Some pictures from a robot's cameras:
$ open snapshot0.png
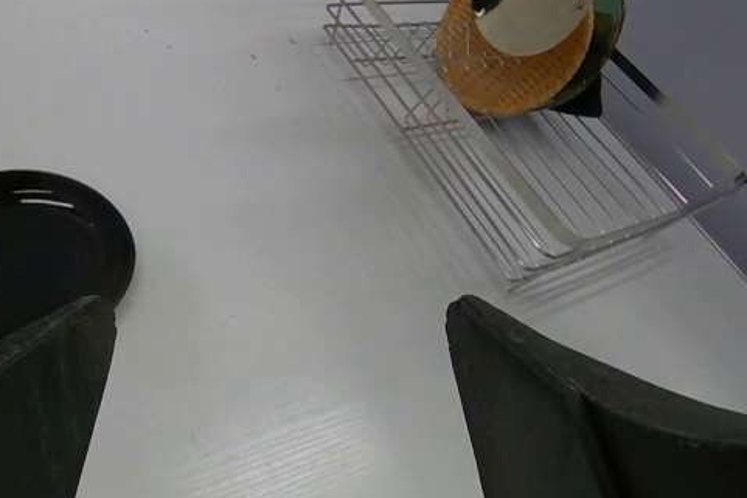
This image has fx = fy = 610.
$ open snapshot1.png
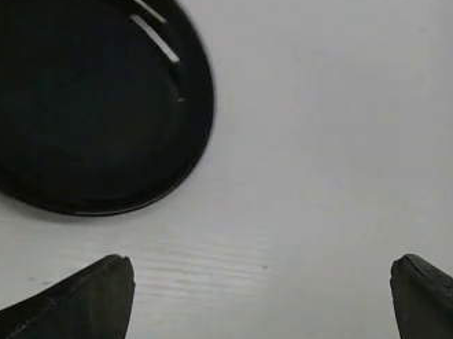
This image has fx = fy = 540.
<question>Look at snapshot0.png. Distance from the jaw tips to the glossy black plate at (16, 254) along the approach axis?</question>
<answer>0.179m</answer>
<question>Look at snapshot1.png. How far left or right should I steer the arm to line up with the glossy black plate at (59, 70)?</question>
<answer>left 0.109m</answer>
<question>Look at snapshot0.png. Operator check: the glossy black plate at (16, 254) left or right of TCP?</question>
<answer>left</answer>
